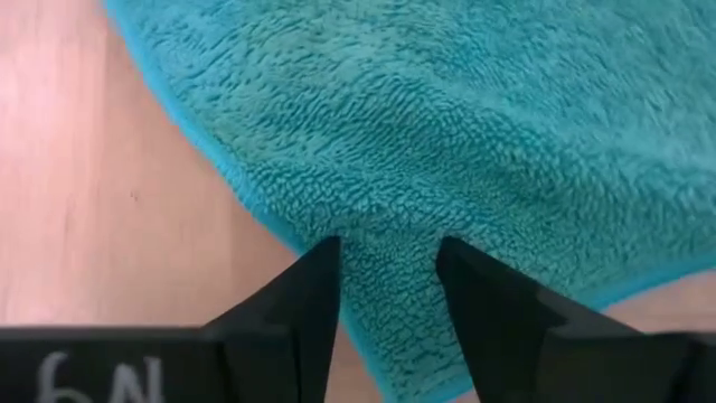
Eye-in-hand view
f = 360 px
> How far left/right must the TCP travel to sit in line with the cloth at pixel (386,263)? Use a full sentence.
The left/right gap between the gripper fingers and the cloth at pixel (386,263) measures 0.2 cm to the left.
